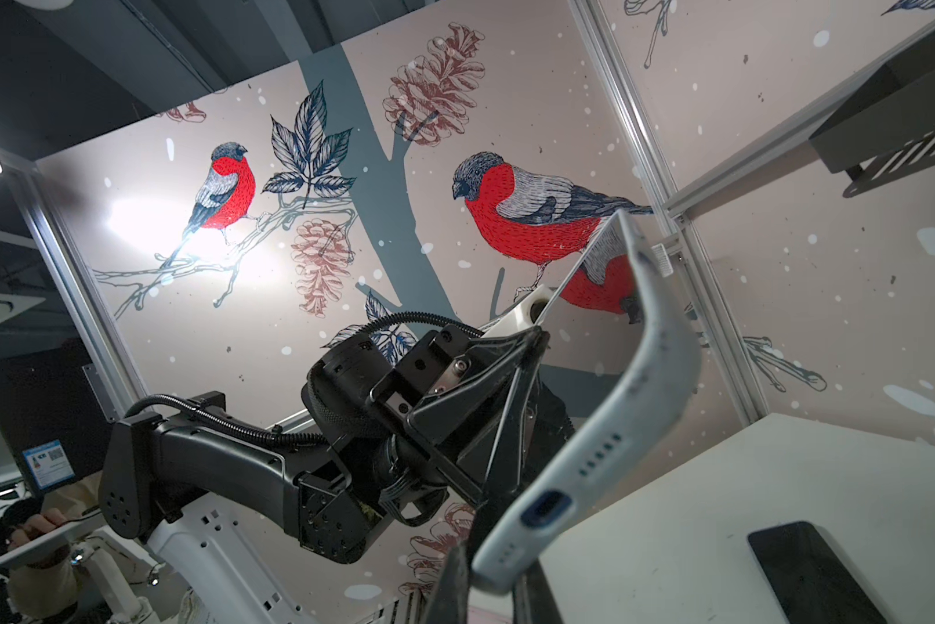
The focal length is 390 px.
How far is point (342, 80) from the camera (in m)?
0.73
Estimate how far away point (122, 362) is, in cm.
67.0
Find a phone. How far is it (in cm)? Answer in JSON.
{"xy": [836, 621], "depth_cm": 35.0}
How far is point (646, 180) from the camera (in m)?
0.78
